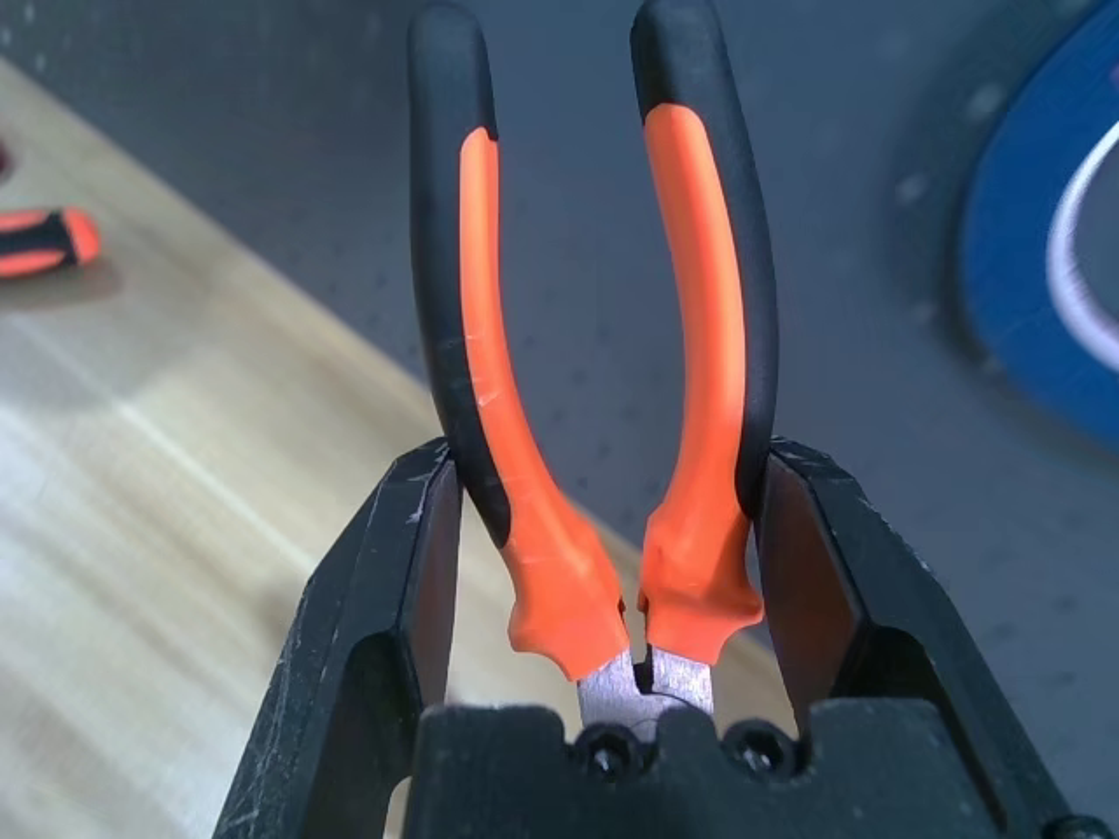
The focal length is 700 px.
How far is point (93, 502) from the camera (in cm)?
23.6
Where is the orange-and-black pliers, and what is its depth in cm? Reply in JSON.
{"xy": [701, 598], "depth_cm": 9.9}
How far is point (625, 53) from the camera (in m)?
0.19
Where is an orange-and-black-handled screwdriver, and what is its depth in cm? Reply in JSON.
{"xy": [41, 240], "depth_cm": 27.5}
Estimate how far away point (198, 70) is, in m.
0.28
